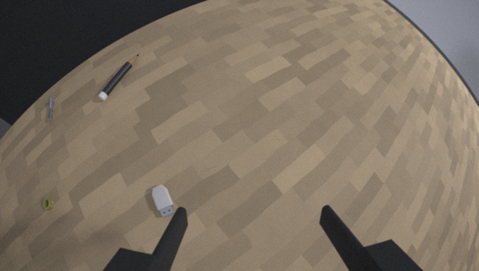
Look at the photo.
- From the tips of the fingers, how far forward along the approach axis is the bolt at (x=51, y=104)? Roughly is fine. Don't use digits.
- Fourteen centimetres.
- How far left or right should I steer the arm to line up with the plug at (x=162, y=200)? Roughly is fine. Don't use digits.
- Left by nine centimetres.
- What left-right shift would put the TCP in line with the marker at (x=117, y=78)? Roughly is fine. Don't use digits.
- Left by nineteen centimetres.
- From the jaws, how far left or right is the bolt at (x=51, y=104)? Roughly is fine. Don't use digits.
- Left by thirty-three centimetres.
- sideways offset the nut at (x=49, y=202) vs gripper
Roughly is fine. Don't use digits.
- Left by twenty-seven centimetres.
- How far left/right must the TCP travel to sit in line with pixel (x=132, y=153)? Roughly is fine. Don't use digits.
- Left by fourteen centimetres.
